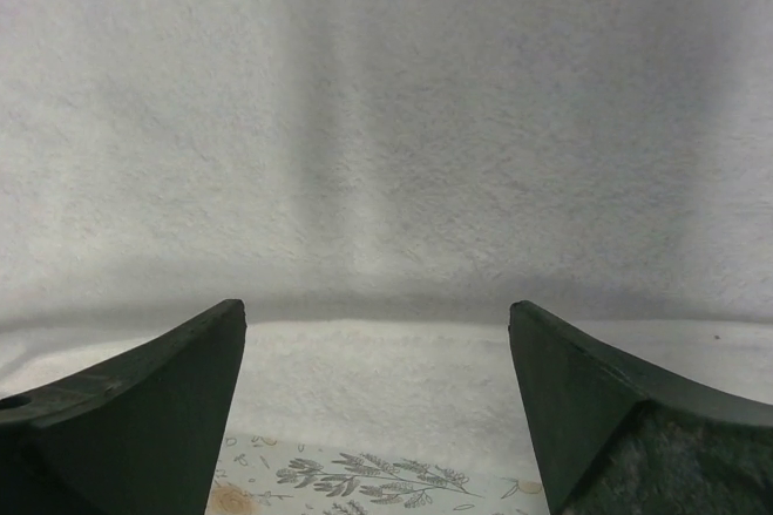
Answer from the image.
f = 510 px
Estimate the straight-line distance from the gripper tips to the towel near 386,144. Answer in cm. 7.3
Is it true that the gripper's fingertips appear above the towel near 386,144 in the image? no
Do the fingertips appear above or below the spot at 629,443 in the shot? above
